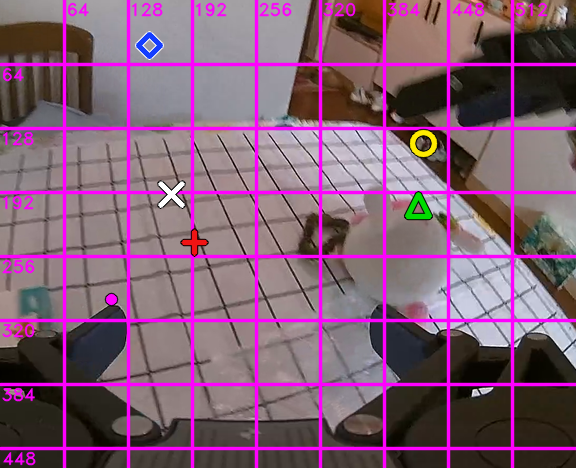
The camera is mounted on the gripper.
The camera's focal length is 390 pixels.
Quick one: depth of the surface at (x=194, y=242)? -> Approx. 15.1in
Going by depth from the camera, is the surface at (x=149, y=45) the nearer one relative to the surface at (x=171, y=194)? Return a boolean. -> False
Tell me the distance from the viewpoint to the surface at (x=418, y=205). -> Approx. 13.8in
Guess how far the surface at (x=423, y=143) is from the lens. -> Approx. 91.5in
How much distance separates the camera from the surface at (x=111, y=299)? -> Approx. 12.3in
